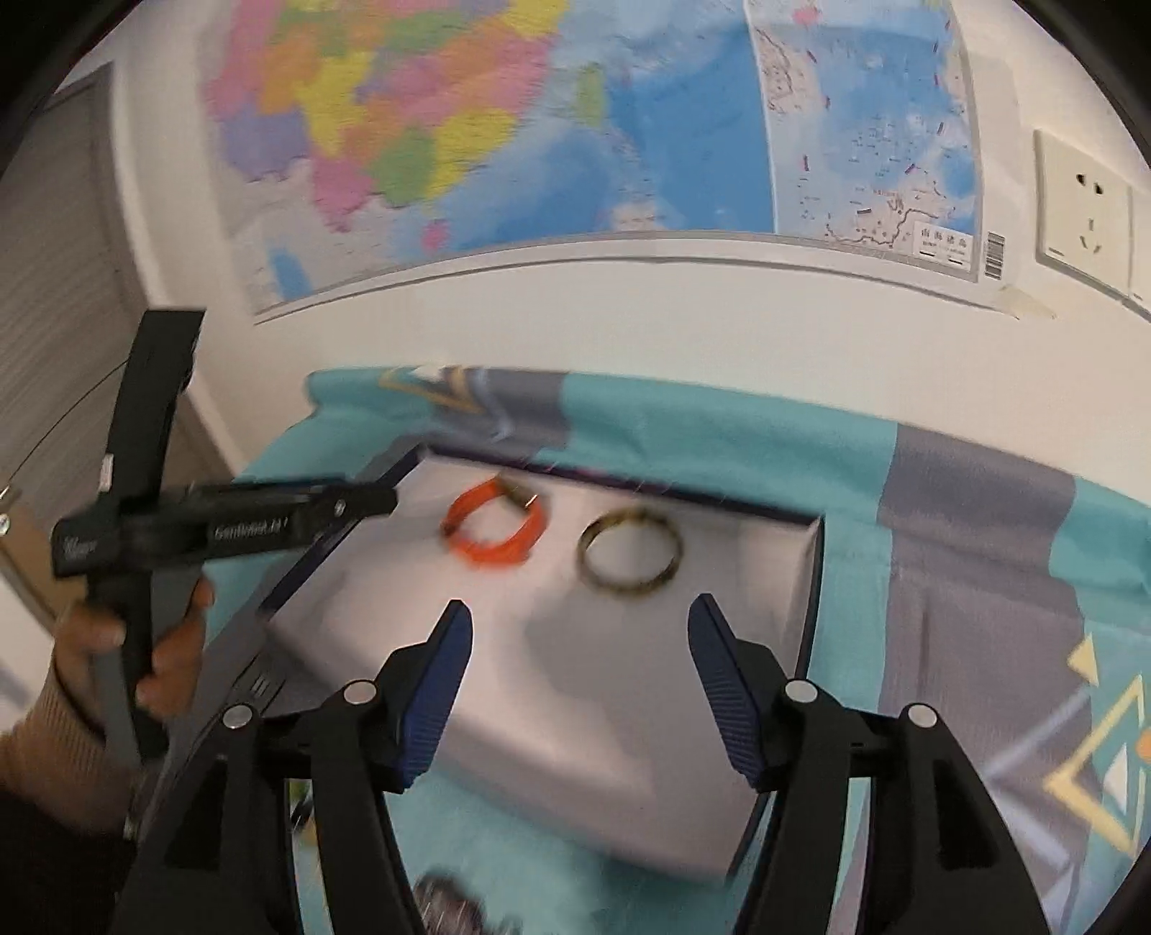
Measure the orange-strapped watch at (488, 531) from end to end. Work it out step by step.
Physical size ≈ 6.0 cm
Edges: (471, 562), (518, 483)
Size in pixels = √((518 − 471)² + (562 − 483)²) = 92 px
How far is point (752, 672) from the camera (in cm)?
8.0
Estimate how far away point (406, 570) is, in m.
0.276
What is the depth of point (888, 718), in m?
0.064
